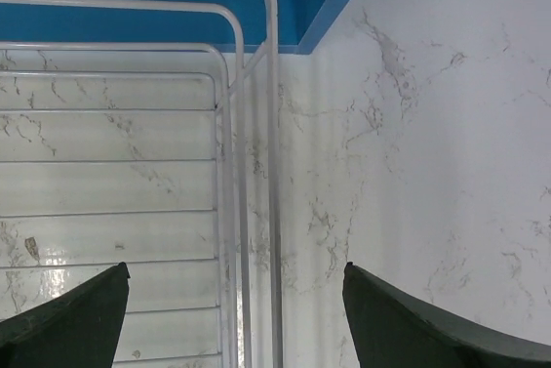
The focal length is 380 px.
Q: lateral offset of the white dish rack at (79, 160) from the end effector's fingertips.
Left: 0.098m
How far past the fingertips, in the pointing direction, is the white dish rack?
About 0.106m
